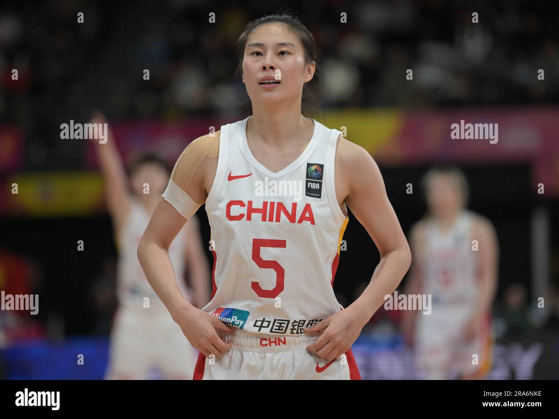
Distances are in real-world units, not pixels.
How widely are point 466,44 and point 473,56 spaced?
41cm

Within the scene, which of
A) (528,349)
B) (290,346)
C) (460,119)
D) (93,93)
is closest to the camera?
(290,346)

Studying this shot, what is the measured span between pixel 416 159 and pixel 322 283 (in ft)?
30.6

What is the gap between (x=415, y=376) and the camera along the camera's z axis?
26.7 feet

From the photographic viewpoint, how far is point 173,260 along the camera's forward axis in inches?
289

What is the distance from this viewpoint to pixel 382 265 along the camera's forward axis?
3417 millimetres

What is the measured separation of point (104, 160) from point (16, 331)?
465 cm

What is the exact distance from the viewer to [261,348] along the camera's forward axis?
336 cm

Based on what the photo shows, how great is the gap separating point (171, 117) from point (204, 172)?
9568 millimetres

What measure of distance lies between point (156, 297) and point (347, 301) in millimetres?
7217

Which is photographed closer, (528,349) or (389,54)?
(528,349)

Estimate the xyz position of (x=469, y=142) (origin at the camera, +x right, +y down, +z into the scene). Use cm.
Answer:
(317, -112, 1243)

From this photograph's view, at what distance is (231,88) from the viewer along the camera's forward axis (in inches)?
511

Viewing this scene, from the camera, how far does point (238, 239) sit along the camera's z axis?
3267 millimetres

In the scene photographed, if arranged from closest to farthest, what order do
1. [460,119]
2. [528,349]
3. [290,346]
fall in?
[290,346] → [528,349] → [460,119]

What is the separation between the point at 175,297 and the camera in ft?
10.9

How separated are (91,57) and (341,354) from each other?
516 inches

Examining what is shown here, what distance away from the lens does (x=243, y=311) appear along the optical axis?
10.9 ft

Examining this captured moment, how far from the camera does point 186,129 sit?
12630 millimetres

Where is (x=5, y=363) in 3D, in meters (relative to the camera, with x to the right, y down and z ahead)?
(-3.20, 1.79, 8.66)

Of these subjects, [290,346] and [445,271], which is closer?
[290,346]

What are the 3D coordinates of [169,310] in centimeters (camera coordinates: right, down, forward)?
(-50, 46, 340)
